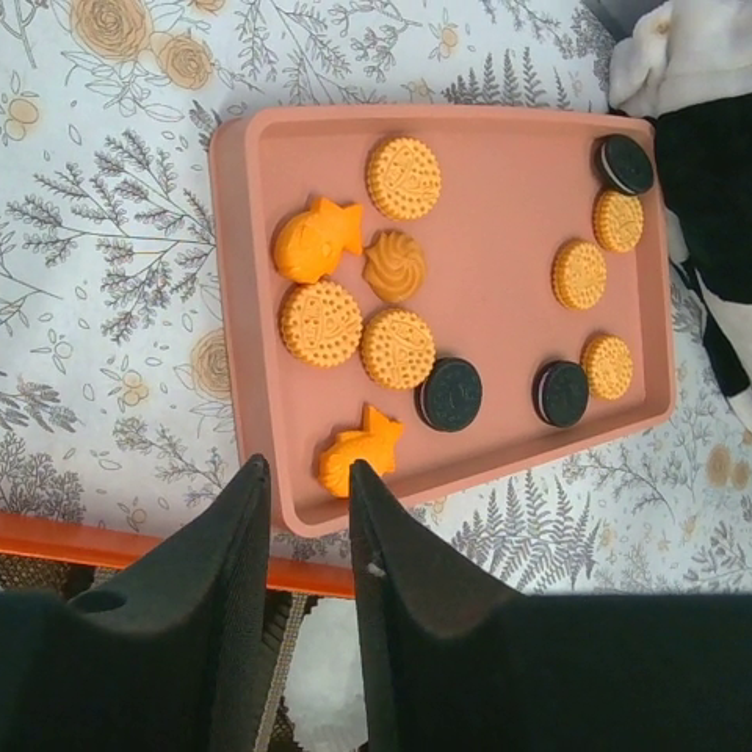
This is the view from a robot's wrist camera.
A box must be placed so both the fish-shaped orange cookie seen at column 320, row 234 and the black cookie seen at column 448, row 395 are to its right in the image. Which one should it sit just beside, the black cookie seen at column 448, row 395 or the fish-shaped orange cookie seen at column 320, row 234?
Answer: the fish-shaped orange cookie
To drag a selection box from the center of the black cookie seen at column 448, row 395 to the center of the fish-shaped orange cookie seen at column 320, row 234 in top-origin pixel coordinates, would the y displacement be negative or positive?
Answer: negative
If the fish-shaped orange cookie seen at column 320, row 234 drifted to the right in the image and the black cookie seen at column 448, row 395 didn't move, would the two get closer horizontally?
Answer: yes
